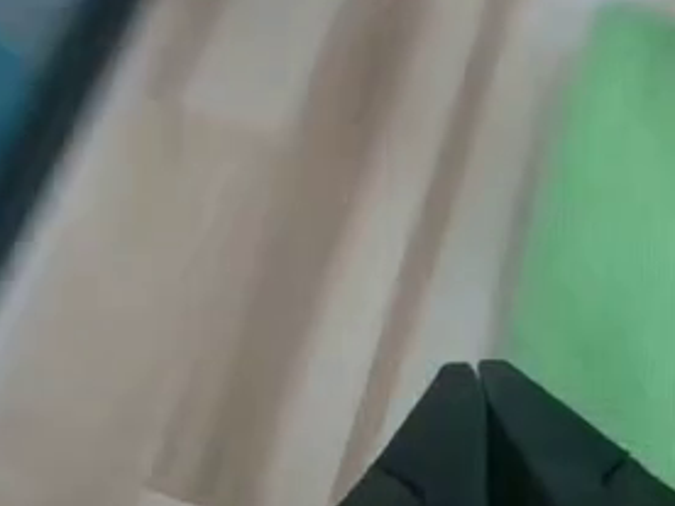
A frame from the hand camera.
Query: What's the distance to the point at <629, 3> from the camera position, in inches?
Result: Roughly 9.9 inches
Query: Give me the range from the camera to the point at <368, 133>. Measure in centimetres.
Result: Roughly 23.1 centimetres
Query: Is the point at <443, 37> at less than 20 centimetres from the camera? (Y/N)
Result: N
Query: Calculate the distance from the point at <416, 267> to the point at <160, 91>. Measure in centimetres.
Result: Roughly 9.2 centimetres
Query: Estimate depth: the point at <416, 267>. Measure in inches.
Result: Roughly 8.5 inches
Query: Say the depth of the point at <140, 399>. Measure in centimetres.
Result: Roughly 20.1 centimetres
